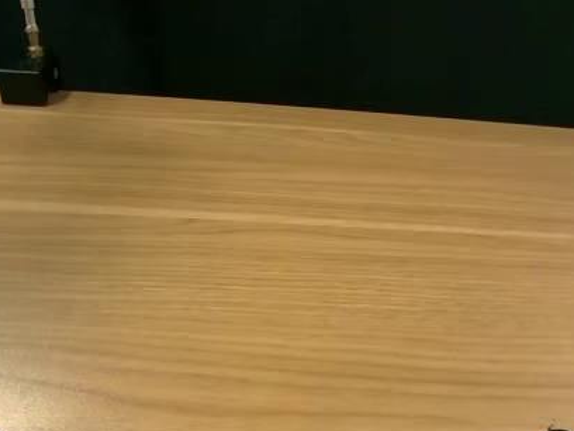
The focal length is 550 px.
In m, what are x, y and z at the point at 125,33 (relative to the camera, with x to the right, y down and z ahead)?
(-0.221, -0.249, 0.761)

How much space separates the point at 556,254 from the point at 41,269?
37.0cm

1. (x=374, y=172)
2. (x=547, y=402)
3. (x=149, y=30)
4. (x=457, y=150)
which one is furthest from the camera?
(x=149, y=30)

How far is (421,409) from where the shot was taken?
28.0 cm

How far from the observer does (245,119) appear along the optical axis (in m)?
0.577

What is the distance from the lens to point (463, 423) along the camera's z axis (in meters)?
0.275

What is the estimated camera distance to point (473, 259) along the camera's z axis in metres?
0.401

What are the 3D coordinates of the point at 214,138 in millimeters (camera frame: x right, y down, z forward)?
(-70, -73, 530)

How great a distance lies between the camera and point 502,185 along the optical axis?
0.506 m

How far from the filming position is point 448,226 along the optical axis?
43.7 cm

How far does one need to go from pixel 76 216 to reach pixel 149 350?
149mm

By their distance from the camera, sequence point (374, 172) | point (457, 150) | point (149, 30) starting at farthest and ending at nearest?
point (149, 30) > point (457, 150) > point (374, 172)

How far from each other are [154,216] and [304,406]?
19.8cm

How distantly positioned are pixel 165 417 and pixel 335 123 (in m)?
0.398

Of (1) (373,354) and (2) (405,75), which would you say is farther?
(2) (405,75)

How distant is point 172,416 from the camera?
260 mm

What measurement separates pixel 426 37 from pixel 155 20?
37.4 centimetres

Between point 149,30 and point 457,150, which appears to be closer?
point 457,150

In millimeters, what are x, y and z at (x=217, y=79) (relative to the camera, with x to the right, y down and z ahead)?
(-100, -194, 801)

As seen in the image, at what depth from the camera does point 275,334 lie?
12.45 inches

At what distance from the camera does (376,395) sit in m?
0.285

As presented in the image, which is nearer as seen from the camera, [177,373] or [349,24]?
[177,373]

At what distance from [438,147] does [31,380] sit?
43.6cm
